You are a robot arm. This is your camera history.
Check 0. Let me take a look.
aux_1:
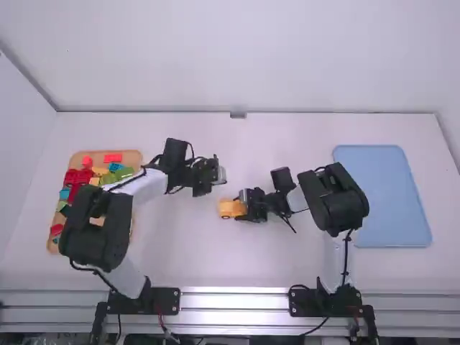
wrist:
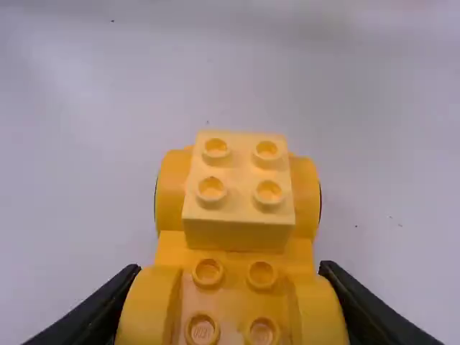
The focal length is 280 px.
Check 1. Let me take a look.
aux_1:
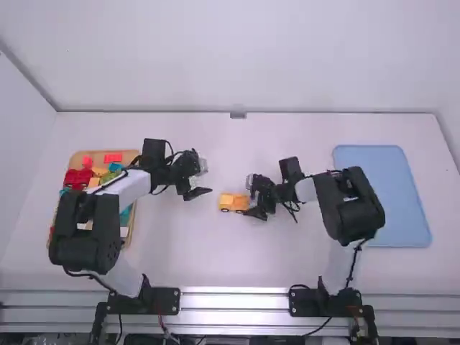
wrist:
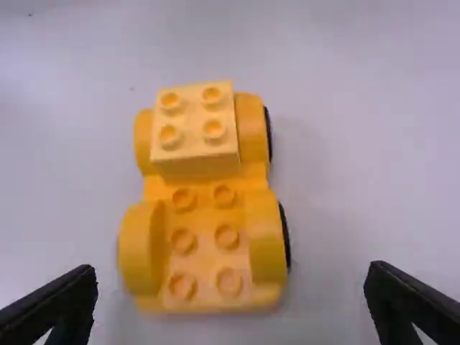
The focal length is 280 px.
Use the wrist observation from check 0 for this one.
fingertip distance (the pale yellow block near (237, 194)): 3.0 cm.
